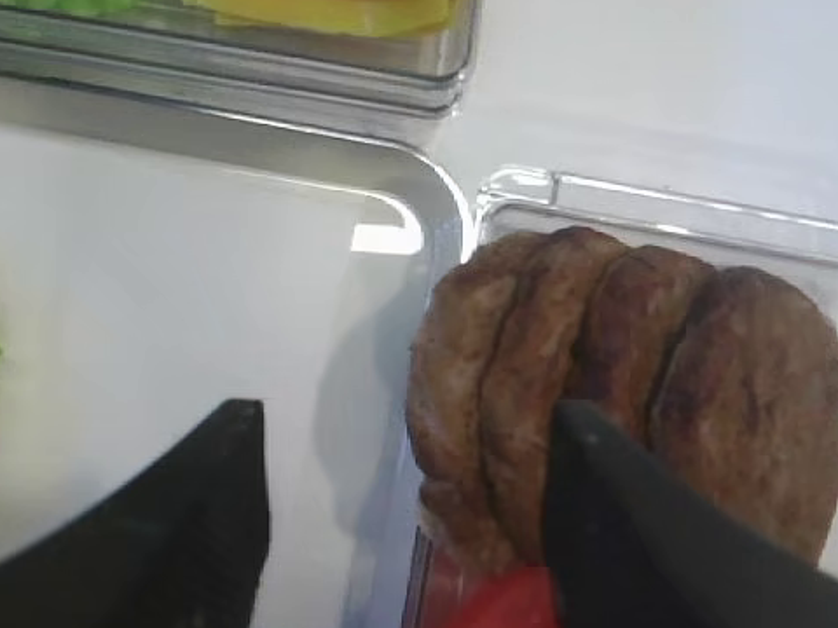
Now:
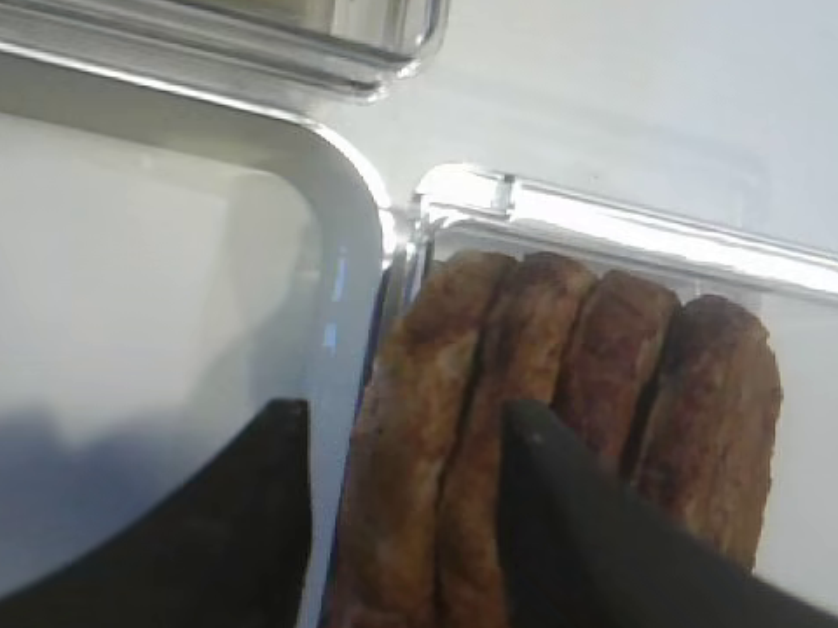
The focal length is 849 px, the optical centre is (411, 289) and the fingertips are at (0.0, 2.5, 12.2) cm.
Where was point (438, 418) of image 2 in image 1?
[474, 332]
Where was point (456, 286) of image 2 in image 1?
[502, 250]
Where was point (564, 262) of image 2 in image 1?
[591, 232]
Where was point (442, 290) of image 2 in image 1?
[491, 252]
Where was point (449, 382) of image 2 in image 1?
[486, 310]
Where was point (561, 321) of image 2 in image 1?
[576, 268]
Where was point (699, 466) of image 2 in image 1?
[715, 393]
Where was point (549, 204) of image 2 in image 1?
[591, 194]
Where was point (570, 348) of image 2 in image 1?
[593, 294]
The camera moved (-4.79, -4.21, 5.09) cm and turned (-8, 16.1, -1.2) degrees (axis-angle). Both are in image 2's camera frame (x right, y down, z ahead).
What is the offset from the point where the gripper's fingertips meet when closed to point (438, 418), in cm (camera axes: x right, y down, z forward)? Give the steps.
Match in image 1: (474, 332)
Lens distortion: small
With the camera's turn undone = (474, 332) rotated by (8, -16.1, 1.2) degrees = (233, 211)
Parallax in y = 211 - 418 = -207 px
Pixels from centre = 211 - 289 = -78 px
Depth = (focal length * move down - pixels from centre * move ahead) / parallax = (849 * (-4.21) - (-78) * 5.09) / (-207) = (-3574.29 - (-397.02)) / (-207) = -3177.27 / (-207) = 15.3 cm
Right of the camera = (x - centre x) * depth / focal length = (438 - 411) * 15.3 / 849 = 0.5 cm
Down from the camera = (y - centre y) * depth / focal length = (418 - 289) * 15.3 / 849 = 2.3 cm
Offset = (right, down, depth) - fingertips = (0.5, 2.3, 15.3) - (0.0, 2.5, 12.2) = (0.5, -0.2, 3.1) cm
Between the fingers? no
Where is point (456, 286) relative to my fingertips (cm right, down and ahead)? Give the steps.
Match in image 1: (502, 250)
Lens distortion: small
With the camera's turn undone = (502, 250) rotated by (8, -16.1, 1.2) degrees = (263, 127)
Parallax in x = 263 - 456 = -193 px
Pixels from centre = 263 - 411 = -148 px
Depth = (focal length * move right - pixels from centre * move ahead) / parallax = (849 * (-4.79) - (-148) * 5.09) / (-193) = (-4066.71 - (-753.32)) / (-193) = -3313.39 / (-193) = 17.2 cm
Right of the camera = (x - centre x) * depth / focal length = (456 - 411) * 17.2 / 849 = 0.9 cm
Down from the camera = (y - centre y) * depth / focal length = (286 - 289) * 17.2 / 849 = -0.1 cm
Offset = (right, down, depth) - fingertips = (0.9, -0.1, 17.2) - (0.0, 2.5, 12.2) = (0.9, -2.6, 5.0) cm
Between the fingers? no
